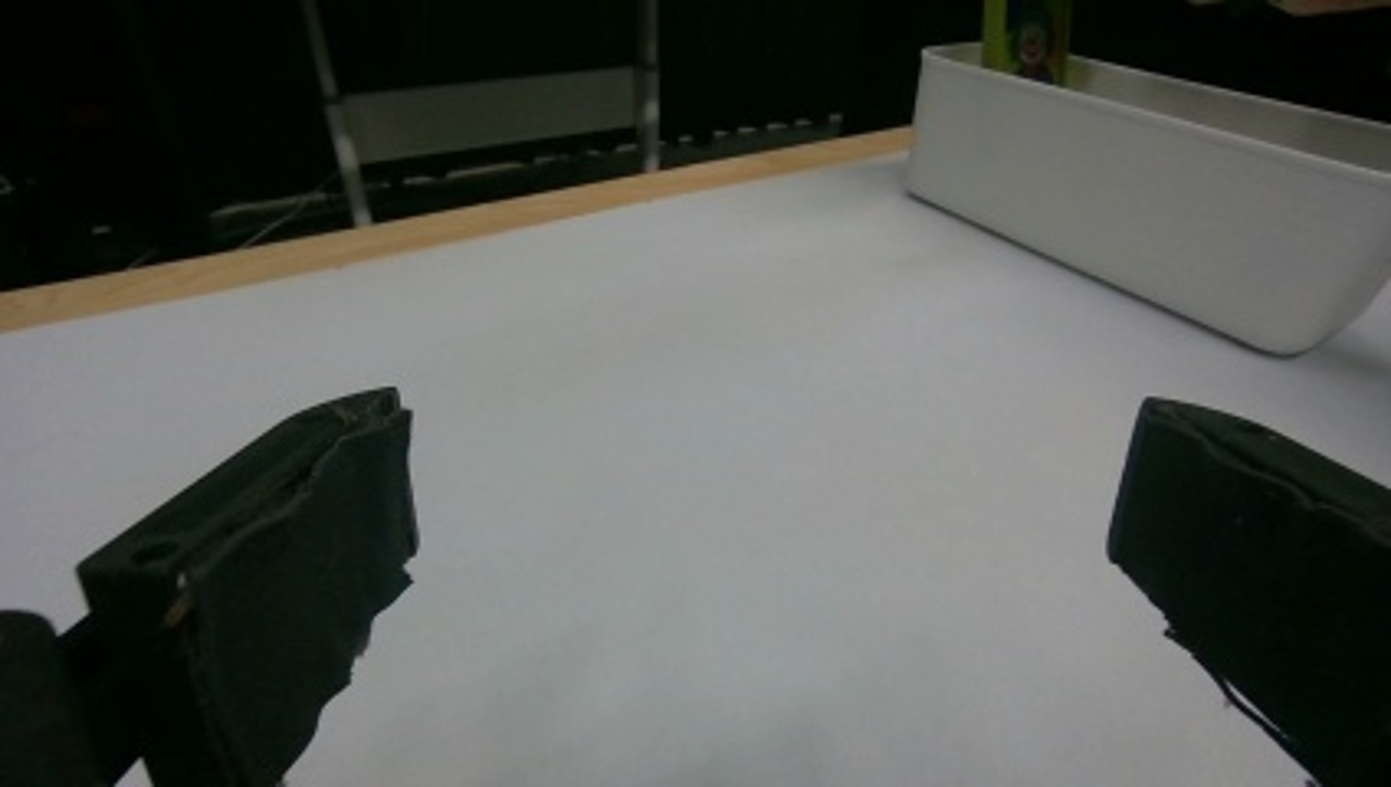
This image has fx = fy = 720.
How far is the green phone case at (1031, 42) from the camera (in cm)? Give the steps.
Real span: about 5.0 cm
Edges: (982, 42), (1067, 42)
Span in the image = 1067 - 982 = 85 px
Depth = focal length * real span / span in the image = 720 * 5.0 / 85 = 42.4 cm
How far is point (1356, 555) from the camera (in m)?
0.06
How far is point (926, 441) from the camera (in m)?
0.29
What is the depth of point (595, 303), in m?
0.37
